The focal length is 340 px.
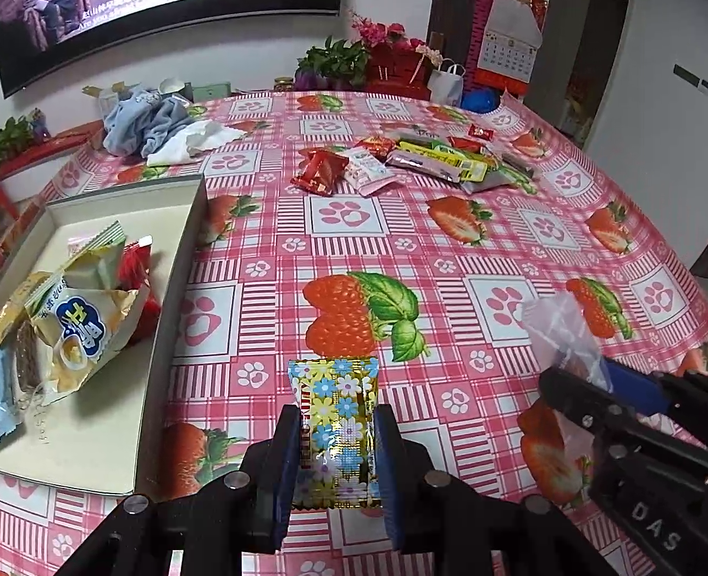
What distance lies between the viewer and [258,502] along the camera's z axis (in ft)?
0.218

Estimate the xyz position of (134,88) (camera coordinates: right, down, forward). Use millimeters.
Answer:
(-1072, -1067, 1228)

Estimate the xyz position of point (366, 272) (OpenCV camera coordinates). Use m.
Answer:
(0.010, -0.013, 0.271)

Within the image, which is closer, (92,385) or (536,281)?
(92,385)

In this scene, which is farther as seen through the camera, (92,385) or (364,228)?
(364,228)

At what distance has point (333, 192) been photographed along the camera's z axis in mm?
349

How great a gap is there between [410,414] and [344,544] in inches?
3.41

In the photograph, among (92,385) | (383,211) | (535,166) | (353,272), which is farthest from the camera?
(535,166)

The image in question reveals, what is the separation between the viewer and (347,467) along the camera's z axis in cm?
10.7

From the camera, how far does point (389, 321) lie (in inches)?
9.40

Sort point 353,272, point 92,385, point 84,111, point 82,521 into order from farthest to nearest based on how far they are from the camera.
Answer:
point 84,111, point 353,272, point 92,385, point 82,521

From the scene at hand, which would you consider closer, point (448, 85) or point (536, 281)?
point (536, 281)

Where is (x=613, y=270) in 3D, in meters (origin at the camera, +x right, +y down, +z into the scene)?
(0.326, -0.033, 0.334)

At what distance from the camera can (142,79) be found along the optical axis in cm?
123.1

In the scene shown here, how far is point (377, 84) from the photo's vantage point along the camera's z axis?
1.332 meters

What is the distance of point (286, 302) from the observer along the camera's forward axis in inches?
9.47

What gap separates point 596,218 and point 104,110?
193.8cm

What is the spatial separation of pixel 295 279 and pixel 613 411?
22.4 centimetres

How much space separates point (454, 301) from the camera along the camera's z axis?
25.9 cm

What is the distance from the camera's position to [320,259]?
10.87 inches

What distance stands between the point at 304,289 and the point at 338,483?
16.4 cm

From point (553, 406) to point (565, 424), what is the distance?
0.50 inches

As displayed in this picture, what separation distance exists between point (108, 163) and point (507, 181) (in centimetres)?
57.7
